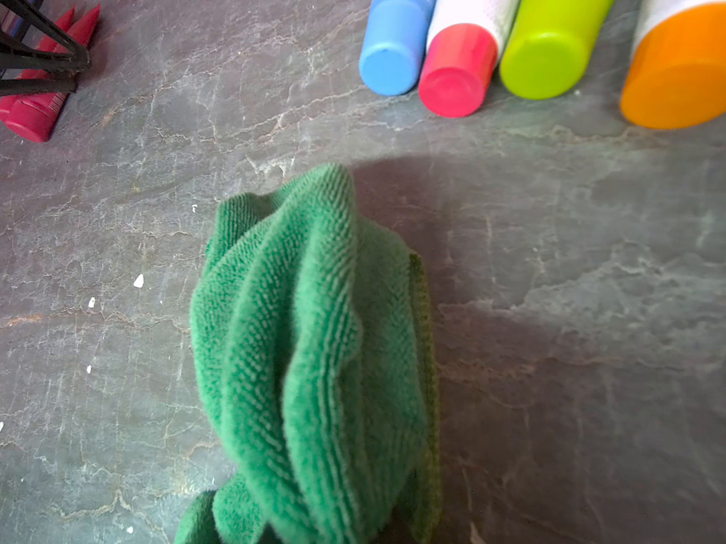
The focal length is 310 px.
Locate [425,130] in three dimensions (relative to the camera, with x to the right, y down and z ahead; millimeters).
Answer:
(29, -63, 148)

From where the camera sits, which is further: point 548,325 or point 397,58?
point 397,58

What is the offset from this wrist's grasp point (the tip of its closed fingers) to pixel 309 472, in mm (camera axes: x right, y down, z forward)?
(-3, -14, -38)

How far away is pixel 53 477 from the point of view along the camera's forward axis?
178 millimetres

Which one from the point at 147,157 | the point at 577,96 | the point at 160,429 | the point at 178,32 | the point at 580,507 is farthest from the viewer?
the point at 178,32

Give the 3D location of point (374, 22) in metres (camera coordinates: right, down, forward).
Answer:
(0.005, -0.107, 0.140)

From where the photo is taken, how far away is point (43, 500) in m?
0.176

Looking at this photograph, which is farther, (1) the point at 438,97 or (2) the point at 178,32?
(2) the point at 178,32

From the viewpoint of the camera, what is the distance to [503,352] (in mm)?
118

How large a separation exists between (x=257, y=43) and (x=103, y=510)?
0.286 meters

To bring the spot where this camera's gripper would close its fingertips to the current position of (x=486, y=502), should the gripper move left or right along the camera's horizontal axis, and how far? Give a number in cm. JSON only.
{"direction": "right", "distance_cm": 4.9}

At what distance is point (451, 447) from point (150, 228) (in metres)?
0.216

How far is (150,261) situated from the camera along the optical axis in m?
0.193

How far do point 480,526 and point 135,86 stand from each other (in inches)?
14.21

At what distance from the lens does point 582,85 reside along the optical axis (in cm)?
13.0

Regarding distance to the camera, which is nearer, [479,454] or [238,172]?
[479,454]

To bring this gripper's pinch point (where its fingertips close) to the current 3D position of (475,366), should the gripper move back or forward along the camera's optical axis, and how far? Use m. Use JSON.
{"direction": "forward", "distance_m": 0.024}

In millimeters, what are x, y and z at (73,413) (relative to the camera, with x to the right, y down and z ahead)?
(-189, 86, 185)

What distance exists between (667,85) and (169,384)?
0.241 meters

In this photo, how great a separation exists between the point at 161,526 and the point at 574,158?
24.4cm

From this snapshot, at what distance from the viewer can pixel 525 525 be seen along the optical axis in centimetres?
10.5

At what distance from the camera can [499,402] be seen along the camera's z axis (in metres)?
0.115

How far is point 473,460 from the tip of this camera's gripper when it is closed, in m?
0.051

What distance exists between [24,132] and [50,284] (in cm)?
17.0

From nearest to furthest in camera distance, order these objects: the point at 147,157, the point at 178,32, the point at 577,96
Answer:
1. the point at 577,96
2. the point at 147,157
3. the point at 178,32

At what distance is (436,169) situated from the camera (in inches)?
5.60

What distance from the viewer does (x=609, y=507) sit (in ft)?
0.328
